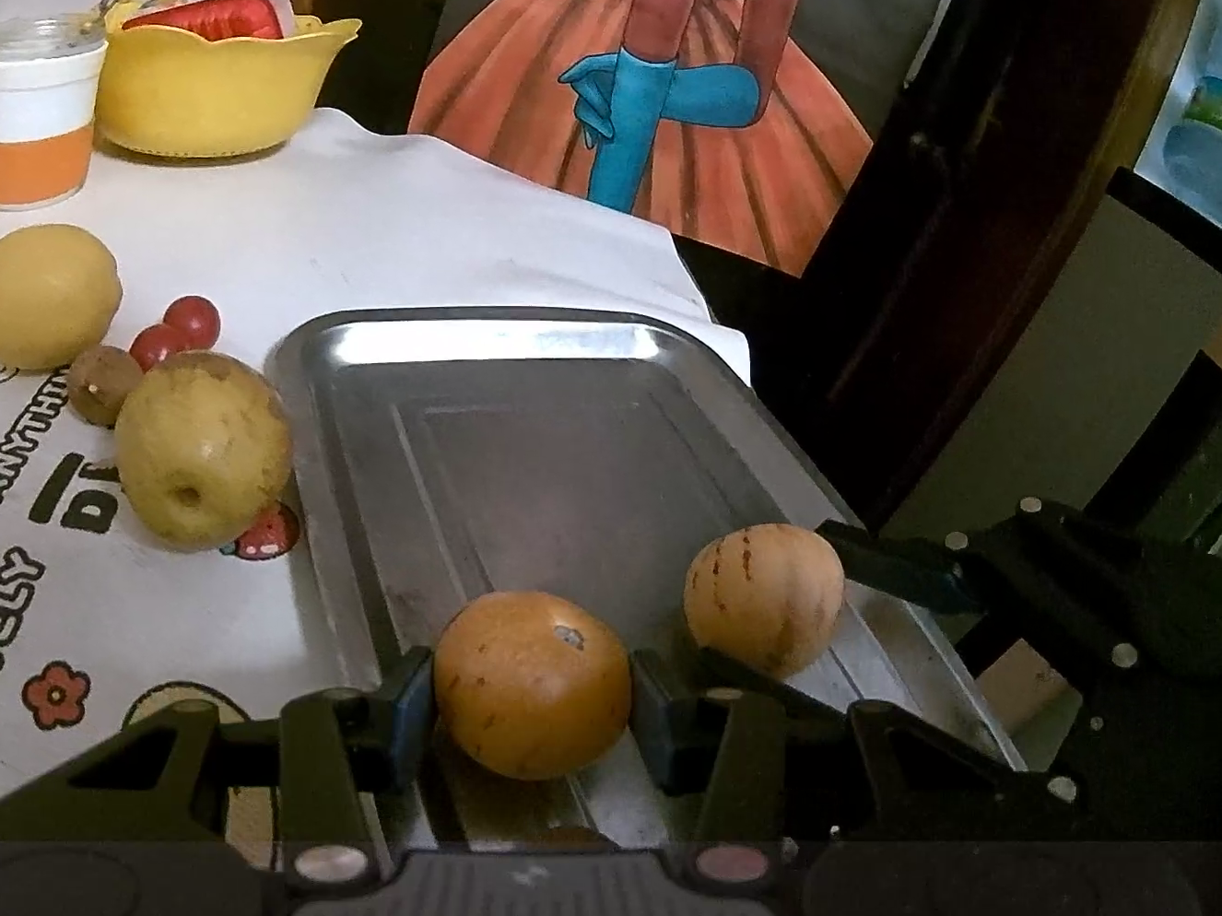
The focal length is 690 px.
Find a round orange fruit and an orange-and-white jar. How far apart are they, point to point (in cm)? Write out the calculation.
Round orange fruit: pixel (517, 663), depth ≈ 13.2 cm
Orange-and-white jar: pixel (33, 124), depth ≈ 25.5 cm
Difference in the image plane ≈ 35.8 cm
Depth difference = 25.5 - 13.2 = 12.3 cm
Total distance = √(difference in the image plane² + depth difference²) = √(35.8² + 12.3²) = 37.9 cm
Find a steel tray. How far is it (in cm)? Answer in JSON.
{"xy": [526, 336], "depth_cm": 30.4}
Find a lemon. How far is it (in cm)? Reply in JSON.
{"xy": [42, 295], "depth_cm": 18.2}
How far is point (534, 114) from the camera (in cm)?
74.3
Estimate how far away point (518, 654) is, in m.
0.133
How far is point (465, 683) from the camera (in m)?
0.134
